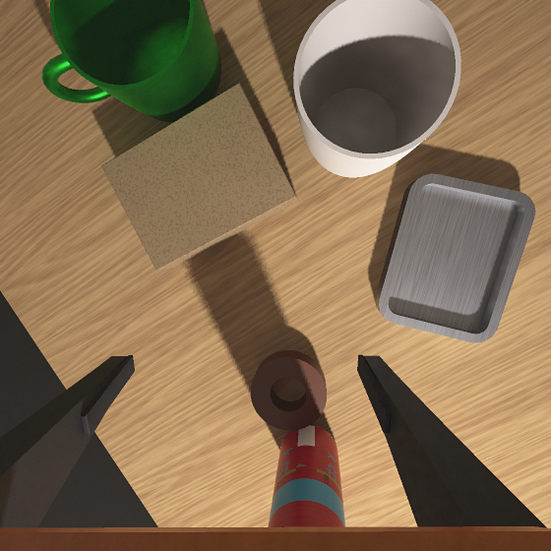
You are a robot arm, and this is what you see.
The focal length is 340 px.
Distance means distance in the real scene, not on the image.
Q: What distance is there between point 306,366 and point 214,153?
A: 0.190 metres
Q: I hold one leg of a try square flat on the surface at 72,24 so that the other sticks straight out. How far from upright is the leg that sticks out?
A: 89 degrees
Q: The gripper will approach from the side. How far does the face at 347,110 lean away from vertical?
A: 90 degrees
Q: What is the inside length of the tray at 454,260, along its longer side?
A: 0.108 metres
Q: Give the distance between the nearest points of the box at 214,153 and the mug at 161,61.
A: 0.008 metres
